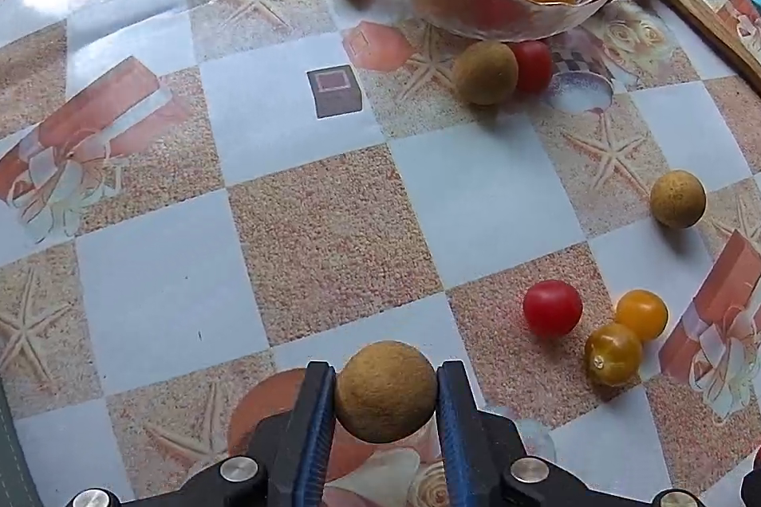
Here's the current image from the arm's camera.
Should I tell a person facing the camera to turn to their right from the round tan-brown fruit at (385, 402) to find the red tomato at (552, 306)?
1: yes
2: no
2: no

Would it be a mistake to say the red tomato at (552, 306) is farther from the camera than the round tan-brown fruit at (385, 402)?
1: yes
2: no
2: no

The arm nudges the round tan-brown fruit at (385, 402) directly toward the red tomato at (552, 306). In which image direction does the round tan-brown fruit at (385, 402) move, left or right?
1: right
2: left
1: right

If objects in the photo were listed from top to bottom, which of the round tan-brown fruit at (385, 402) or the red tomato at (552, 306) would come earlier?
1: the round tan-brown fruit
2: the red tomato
2: the red tomato

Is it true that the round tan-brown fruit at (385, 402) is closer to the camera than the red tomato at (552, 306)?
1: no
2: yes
2: yes

